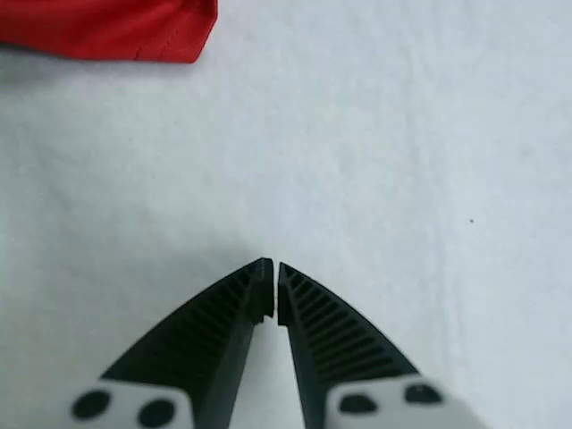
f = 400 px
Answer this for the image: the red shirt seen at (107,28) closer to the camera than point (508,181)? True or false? True.
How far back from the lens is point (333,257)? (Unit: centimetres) Measured from the camera, point (333,257) is 17.7cm away.
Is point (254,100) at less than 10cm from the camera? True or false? False.
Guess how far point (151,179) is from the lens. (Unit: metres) Point (151,179) appears at a camera distance of 0.168m.
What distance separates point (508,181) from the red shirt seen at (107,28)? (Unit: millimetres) Straight-line distance, point (508,181) to the red shirt seen at (107,28): 186mm.
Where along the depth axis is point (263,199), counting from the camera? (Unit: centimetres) Looking through the camera, point (263,199) is about 17.3cm away.
